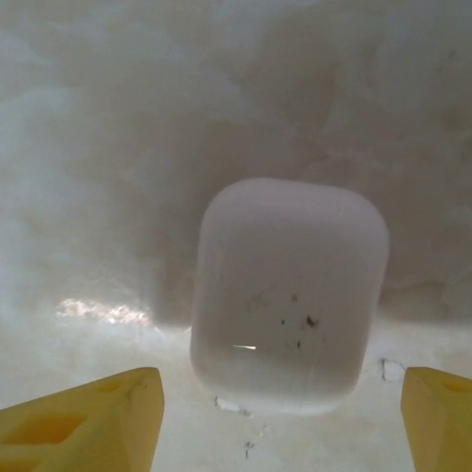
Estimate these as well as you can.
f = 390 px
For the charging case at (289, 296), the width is 4 cm.
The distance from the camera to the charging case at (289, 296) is 9 cm.
